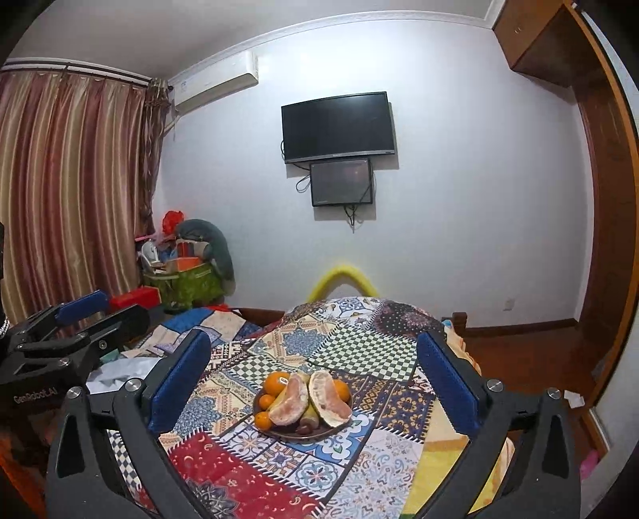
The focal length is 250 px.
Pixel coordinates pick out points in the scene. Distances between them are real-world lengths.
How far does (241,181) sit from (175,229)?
71.2 cm

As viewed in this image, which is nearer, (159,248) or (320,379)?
(320,379)

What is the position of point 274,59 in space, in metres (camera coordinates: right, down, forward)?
(-0.295, -1.599, 1.416)

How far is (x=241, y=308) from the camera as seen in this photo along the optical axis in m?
1.255

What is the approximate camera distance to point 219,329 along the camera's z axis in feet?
3.645

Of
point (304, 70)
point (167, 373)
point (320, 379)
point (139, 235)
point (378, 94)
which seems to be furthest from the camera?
point (139, 235)

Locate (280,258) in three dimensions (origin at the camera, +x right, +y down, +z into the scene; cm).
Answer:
(-23.5, -4.3, 179.2)

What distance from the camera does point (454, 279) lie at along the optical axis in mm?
1461

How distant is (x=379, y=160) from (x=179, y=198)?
1.712m

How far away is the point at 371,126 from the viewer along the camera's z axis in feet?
4.357

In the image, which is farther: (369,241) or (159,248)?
(159,248)

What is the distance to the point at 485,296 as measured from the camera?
4.641 feet

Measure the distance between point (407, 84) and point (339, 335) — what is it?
5.239ft

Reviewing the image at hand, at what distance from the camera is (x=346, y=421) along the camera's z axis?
0.360m

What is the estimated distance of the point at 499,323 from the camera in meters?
1.416

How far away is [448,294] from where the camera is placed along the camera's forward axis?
1496 mm

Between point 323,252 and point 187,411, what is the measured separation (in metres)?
1.400

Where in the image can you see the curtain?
(68, 192)
